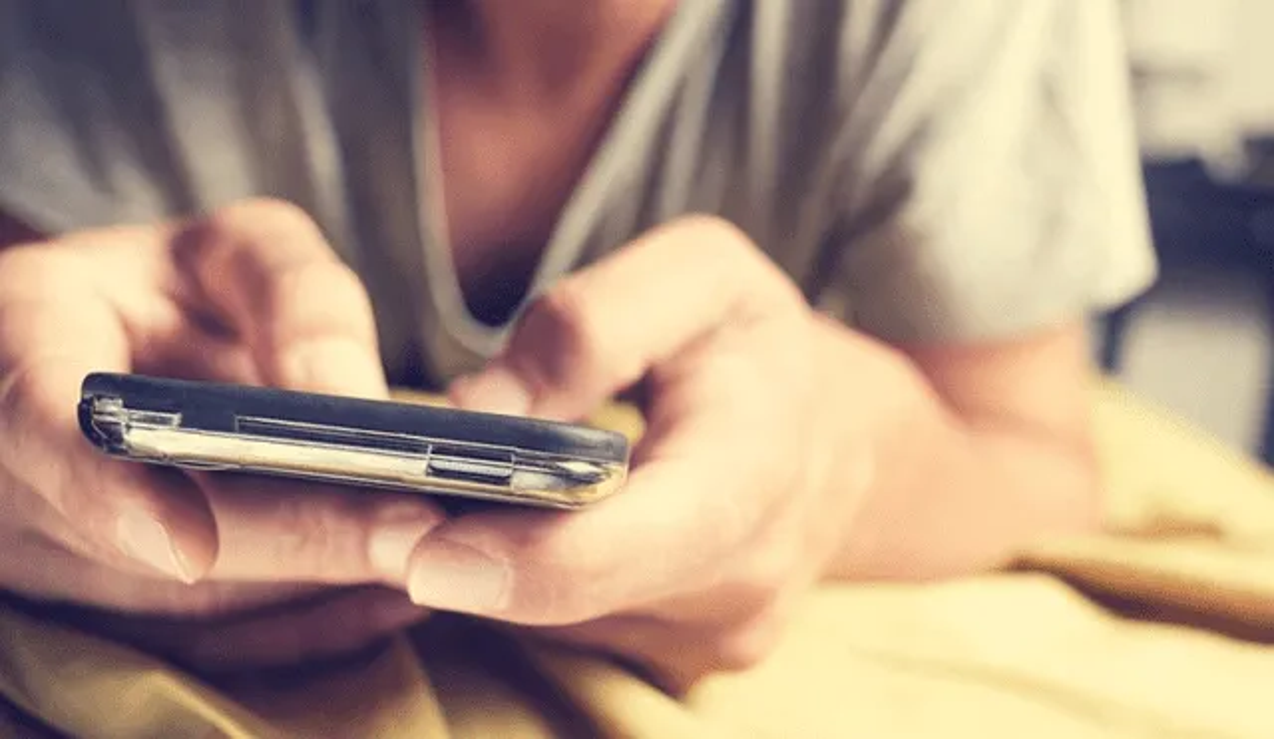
[request] what depth is the smartphone at (x=353, y=441) at
[reply] Looks like 34.0 centimetres.
